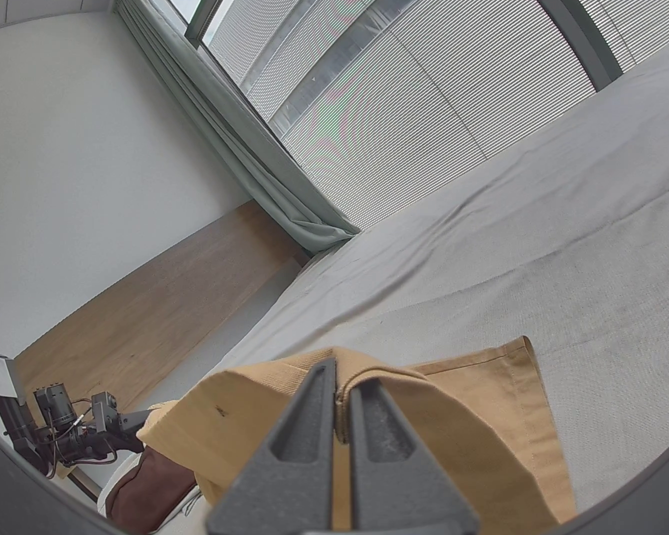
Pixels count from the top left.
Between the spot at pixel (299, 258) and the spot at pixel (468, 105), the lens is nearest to the spot at pixel (468, 105).
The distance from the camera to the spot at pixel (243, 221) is 1.281 m.
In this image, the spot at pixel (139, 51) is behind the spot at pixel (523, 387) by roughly 0.931 m.
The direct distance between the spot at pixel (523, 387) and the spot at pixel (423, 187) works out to 0.999 m.
